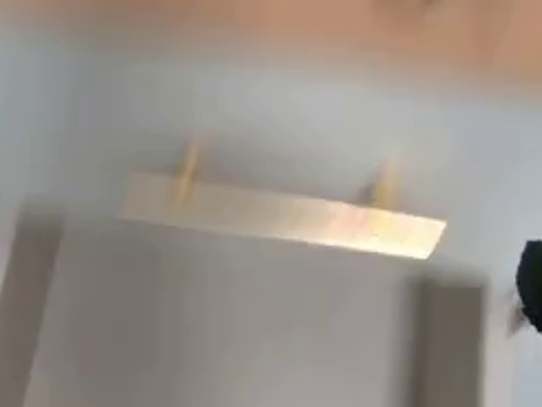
camera-to-spot at [332, 206] distance (centimeters) = 35.9
viewer distance to the spot at [370, 215] (centimeters) = 36.2
the spot at [266, 7] distance to camera (centimeters) = 23.1
the spot at [273, 180] z-depth (centimeters) = 34.0
depth of the spot at [507, 54] (centimeters) = 23.5
less depth (the spot at [456, 43] vs the spot at [158, 184]) = spot at [456, 43]
